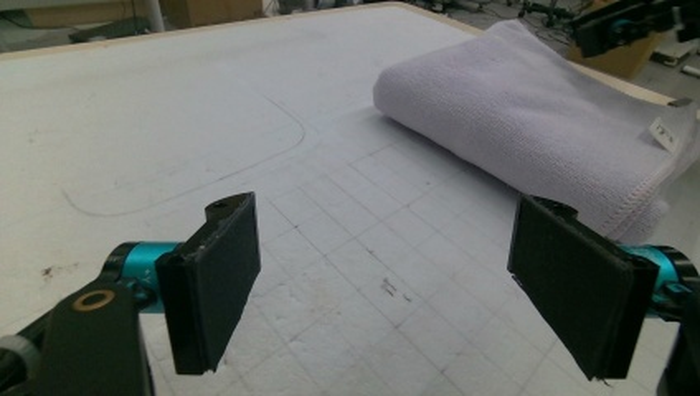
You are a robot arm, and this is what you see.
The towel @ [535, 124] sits 8.3 inches from the camera.
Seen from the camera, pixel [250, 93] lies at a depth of 11.3 inches.
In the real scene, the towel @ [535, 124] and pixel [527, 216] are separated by 5.5 inches, point to point.
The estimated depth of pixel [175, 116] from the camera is 9.9 inches.
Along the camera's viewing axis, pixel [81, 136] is 8.8 inches out.
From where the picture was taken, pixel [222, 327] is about 3.0 inches away.
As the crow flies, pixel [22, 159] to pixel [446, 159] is 10.1 inches.
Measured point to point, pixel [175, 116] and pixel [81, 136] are 2.2 inches apart.
